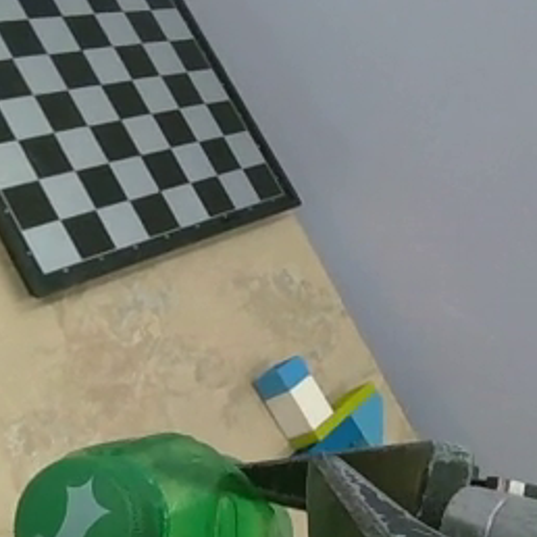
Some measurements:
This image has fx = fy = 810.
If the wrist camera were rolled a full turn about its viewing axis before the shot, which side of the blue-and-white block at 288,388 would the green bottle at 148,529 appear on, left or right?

Left.

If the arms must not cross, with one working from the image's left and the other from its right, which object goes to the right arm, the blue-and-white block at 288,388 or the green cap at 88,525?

The blue-and-white block.

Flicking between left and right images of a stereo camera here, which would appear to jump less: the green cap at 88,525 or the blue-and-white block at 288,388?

The blue-and-white block.

